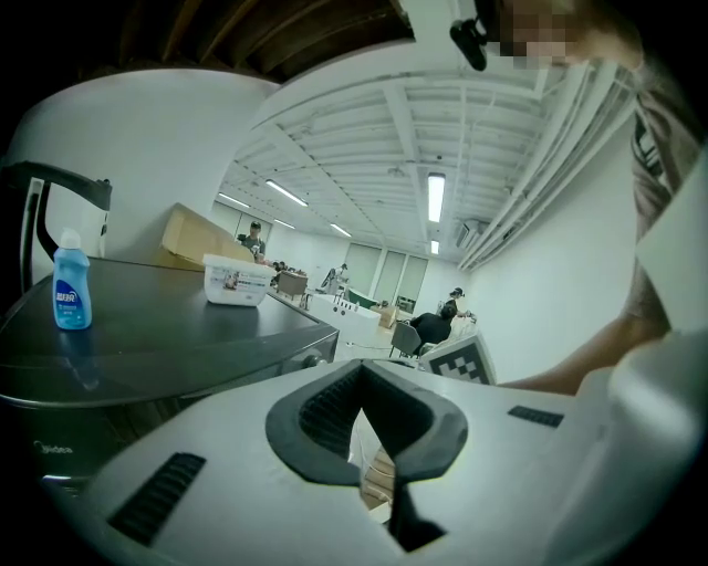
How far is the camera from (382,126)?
141.2 centimetres

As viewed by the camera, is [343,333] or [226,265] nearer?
[226,265]

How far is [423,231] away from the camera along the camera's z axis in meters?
3.504

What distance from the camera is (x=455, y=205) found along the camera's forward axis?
7.871 feet

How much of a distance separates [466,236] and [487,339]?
1906 mm

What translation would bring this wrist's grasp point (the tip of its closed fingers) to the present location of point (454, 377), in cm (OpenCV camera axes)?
(8.8, 4.3, 2.9)

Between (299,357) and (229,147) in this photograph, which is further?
(229,147)

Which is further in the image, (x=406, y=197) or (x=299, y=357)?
(x=406, y=197)

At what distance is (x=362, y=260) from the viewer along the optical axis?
471.7cm

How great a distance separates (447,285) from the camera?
4.111 metres

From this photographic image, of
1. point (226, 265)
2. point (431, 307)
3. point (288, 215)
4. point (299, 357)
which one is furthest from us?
point (288, 215)

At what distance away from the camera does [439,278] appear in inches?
165.10

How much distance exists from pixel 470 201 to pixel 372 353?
307.3cm

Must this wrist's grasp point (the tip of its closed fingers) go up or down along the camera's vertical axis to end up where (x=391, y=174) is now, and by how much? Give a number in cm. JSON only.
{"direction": "up", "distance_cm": 129.5}

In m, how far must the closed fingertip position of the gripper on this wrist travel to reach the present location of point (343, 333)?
3.271

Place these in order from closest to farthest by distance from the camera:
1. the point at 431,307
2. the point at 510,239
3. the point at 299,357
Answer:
the point at 299,357 < the point at 510,239 < the point at 431,307

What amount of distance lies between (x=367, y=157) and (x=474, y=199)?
167.5 centimetres

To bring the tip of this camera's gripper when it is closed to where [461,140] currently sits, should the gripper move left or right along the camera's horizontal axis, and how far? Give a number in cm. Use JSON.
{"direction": "right", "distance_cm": 88.5}

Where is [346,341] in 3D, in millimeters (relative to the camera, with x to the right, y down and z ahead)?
(-207, 1190, 3193)

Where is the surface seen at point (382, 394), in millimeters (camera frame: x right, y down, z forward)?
(13, 61, 80)

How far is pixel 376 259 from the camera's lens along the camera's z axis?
4.619 m

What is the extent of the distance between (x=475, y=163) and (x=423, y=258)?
304.8 cm

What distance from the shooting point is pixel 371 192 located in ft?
9.923

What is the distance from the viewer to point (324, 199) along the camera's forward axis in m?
3.878

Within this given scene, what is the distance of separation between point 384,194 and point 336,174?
942 mm

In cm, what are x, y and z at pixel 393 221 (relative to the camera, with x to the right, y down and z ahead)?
(91.2, -151.2, 404.9)

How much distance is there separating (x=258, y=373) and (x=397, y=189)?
3.060 meters
